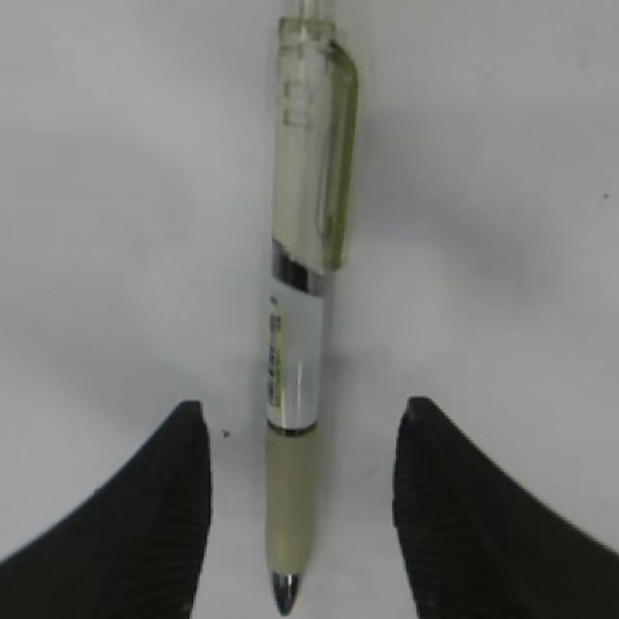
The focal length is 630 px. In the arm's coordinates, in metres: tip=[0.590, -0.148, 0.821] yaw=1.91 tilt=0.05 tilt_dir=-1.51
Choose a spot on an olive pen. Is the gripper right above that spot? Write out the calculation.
Olive pen: at (302, 335)
Spot straight below the gripper: (300, 374)
Error right in the picture ≈ 0.000 m
Error up in the picture ≈ 0.009 m
Picture right, in the arm's axes = (cos(yaw), sin(yaw)) = (cos(1.91), sin(1.91)) = (-0.333, 0.943)
Picture up, in the arm's axes = (-sin(yaw), cos(yaw)) = (-0.943, -0.333)
Move = error right × picture right + error up × picture up = 0.000 × (-0.333, 0.943) + 0.009 × (-0.943, -0.333) = (-0.008, -0.003) m
Goal = tip + move = (0.590, -0.148) + (-0.008, -0.003) = (0.582, -0.151) m
Length of the move = √((-0.008)² + (-0.003)²) = 0.009 m
Lined up (within 0.02 m)? 0.009 < 0.02, so yes
